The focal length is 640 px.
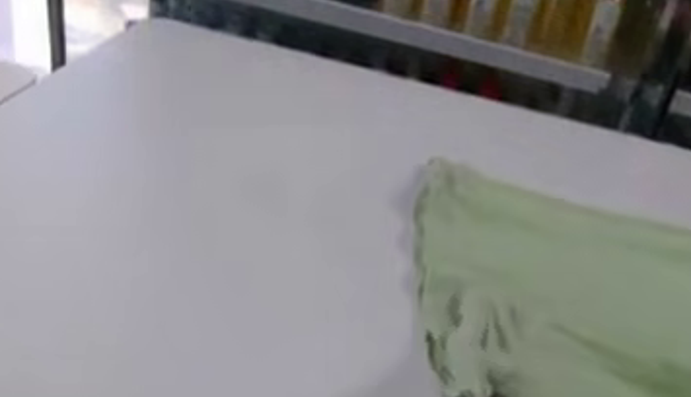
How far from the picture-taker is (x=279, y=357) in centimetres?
26.4

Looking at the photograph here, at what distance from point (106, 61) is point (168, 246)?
0.707ft

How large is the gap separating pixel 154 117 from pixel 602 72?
0.862 metres

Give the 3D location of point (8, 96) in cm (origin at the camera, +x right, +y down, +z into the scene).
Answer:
(-19.0, -5.7, 40.5)

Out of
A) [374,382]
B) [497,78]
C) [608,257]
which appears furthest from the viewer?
[497,78]

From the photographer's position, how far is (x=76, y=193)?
1.104 ft

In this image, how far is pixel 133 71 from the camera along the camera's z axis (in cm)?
46.9

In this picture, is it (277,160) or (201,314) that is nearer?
(201,314)

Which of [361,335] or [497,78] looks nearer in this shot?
[361,335]

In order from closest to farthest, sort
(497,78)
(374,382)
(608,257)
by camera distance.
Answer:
(374,382) → (608,257) → (497,78)

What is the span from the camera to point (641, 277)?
0.358 m

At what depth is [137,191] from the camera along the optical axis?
34.8 centimetres

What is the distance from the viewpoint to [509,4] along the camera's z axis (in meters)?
1.051

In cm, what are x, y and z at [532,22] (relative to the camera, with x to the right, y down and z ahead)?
(31.6, -29.6, 106.6)

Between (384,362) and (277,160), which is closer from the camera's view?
(384,362)

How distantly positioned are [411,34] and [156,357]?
0.912 m

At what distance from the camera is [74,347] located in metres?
0.251

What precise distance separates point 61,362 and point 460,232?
21.2 cm

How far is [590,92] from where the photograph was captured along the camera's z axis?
1103 mm

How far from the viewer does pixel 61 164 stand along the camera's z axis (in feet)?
1.170

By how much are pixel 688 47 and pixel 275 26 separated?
710mm

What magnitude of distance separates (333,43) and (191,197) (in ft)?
3.029

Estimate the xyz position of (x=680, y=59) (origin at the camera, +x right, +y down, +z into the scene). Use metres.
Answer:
(0.526, -0.221, 0.956)
